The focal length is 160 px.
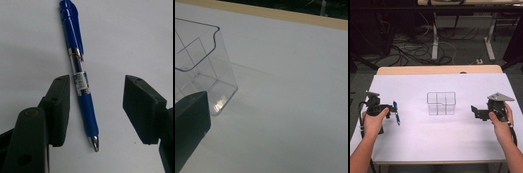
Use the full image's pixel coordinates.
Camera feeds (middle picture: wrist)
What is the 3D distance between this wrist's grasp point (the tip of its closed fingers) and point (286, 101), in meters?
0.12

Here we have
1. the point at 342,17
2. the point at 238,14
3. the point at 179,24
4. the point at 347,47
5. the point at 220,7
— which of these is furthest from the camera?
the point at 342,17

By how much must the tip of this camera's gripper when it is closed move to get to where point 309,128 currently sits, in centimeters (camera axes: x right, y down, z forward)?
(4.5, 4.7, 8.3)

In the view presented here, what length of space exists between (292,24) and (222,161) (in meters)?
0.32

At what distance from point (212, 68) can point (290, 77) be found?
0.13m

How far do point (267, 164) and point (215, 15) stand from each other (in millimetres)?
412

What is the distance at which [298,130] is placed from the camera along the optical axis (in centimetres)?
19.5

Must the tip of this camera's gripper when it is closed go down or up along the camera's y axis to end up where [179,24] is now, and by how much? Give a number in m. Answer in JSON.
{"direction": "up", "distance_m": 0.086}

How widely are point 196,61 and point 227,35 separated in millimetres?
172

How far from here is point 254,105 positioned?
227 mm

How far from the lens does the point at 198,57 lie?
21.5 centimetres

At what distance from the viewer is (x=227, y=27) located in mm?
389

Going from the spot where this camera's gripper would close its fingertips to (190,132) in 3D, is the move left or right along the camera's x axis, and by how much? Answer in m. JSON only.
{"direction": "left", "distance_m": 0.047}

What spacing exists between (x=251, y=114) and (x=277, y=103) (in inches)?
1.54

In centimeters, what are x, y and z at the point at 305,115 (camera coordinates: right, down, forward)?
(6.0, 3.8, 20.8)

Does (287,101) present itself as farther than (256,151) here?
Yes

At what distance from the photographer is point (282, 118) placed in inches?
8.22

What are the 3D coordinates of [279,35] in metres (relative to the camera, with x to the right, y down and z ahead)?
(0.039, -0.112, 0.342)

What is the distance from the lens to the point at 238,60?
30.0 centimetres

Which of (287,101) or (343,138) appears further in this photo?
(287,101)

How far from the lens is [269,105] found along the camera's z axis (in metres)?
0.22

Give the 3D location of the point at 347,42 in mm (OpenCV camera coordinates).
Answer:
(172, -89, 303)

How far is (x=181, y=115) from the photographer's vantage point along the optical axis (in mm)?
66

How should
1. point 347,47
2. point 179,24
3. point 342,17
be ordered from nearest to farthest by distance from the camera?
point 179,24 → point 347,47 → point 342,17

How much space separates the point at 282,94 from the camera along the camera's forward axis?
0.23 meters

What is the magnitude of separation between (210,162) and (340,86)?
8.06 inches
